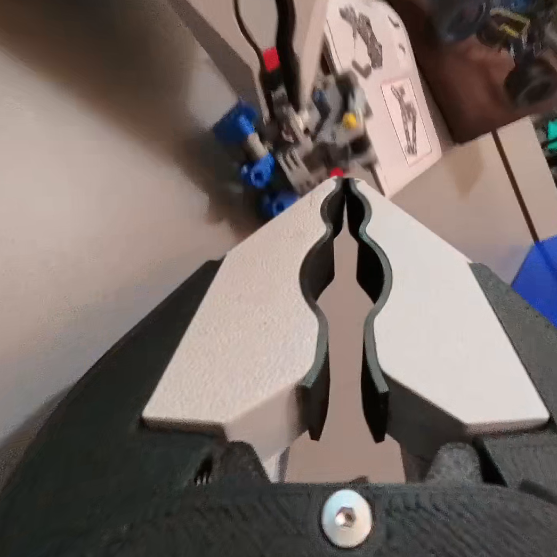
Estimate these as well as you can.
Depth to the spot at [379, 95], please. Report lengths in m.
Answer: 0.266 meters
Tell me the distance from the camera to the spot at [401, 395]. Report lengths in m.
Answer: 0.069 meters
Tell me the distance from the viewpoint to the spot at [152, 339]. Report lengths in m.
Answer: 0.083 meters
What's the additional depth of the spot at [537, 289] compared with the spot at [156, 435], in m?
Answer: 0.251 meters
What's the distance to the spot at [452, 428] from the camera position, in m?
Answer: 0.064 meters
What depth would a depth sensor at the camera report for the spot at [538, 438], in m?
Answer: 0.060 meters
